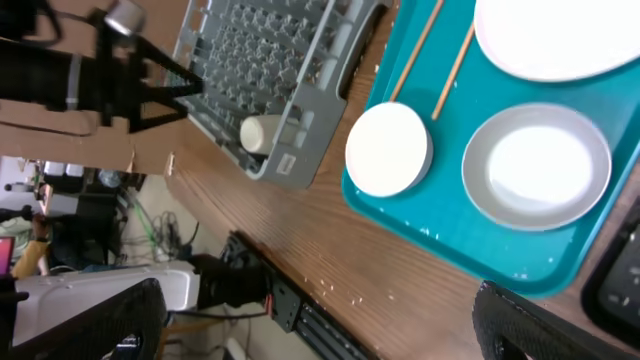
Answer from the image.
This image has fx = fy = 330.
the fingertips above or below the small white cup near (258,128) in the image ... below
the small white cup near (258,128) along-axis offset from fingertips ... 0.418m
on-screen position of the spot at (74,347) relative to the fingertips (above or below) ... below
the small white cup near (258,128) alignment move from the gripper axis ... left by 0.094m / down by 0.067m
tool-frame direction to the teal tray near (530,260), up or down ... down
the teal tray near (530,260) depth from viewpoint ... 0.334m
